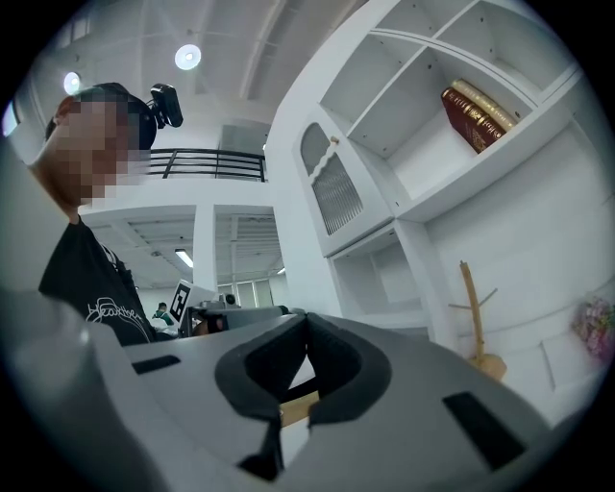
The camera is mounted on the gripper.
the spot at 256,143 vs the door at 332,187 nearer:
door at 332,187
